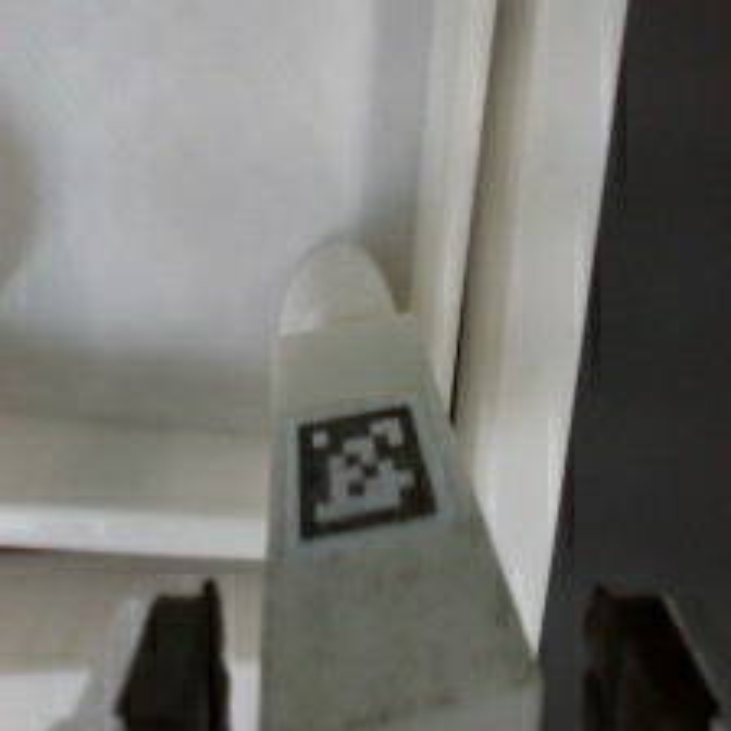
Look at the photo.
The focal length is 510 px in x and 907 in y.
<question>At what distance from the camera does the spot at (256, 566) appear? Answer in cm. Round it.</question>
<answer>15</answer>
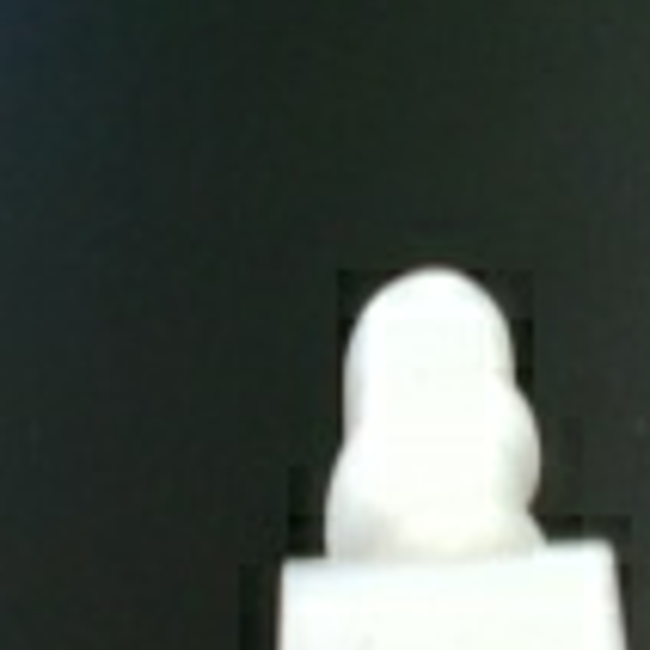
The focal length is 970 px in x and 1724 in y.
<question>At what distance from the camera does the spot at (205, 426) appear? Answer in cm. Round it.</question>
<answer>14</answer>
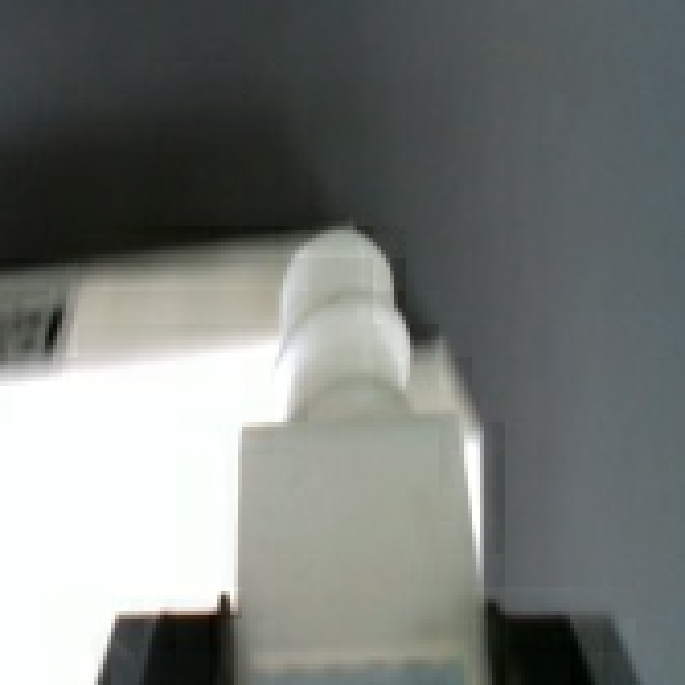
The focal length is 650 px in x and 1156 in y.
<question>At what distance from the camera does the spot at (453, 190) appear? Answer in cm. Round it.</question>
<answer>18</answer>
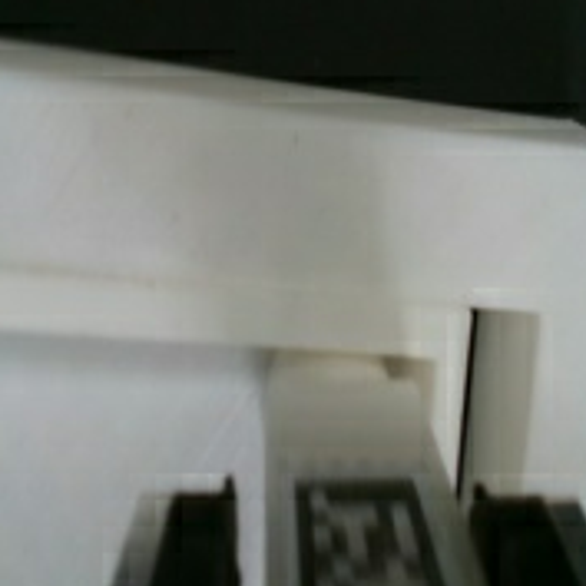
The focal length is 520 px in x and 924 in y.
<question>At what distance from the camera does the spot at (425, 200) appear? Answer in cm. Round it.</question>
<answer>11</answer>
